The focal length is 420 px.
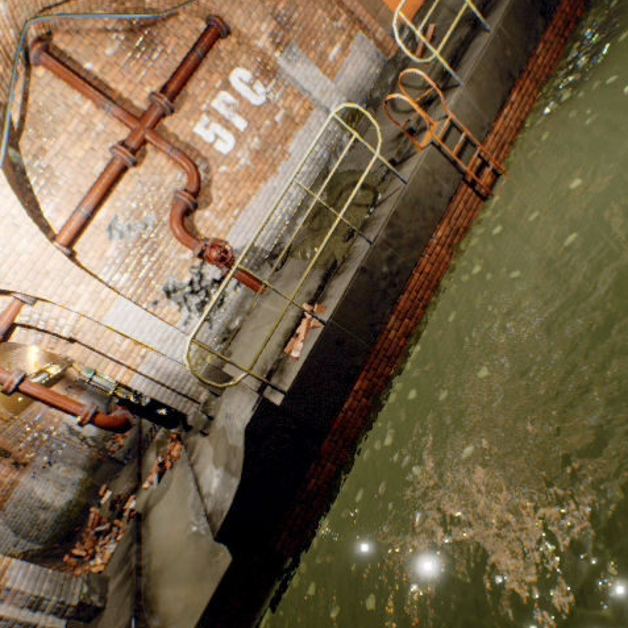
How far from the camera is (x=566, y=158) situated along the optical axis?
6939 mm

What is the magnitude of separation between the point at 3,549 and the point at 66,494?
5.57 feet

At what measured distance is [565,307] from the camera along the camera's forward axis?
22.8ft

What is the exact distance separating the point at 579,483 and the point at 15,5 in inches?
384

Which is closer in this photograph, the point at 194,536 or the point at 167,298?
the point at 194,536

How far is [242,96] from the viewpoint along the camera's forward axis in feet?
23.8

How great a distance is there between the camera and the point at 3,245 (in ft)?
18.4

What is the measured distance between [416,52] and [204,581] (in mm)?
9192

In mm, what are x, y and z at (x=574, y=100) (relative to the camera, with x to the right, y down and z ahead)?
(4325, -3496, 6991)

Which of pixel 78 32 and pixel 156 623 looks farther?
pixel 78 32

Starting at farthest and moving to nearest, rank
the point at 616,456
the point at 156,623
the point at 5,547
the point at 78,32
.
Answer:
the point at 5,547 > the point at 78,32 > the point at 616,456 > the point at 156,623

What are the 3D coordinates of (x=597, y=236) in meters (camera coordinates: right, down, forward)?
(4.98, -1.34, 7.24)

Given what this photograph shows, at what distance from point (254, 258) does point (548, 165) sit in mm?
5028

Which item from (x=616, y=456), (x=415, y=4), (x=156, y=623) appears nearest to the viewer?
(x=156, y=623)

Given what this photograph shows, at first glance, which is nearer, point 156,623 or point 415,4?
point 156,623

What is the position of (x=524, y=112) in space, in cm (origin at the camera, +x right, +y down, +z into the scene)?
(328, -309, 658)

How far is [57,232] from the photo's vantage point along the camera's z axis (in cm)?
628

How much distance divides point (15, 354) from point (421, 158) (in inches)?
613

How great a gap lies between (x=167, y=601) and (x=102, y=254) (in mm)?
4917

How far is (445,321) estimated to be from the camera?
19.8ft

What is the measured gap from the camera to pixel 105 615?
6.18 metres

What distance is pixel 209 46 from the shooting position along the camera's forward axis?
22.8 ft

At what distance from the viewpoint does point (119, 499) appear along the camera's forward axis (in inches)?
398
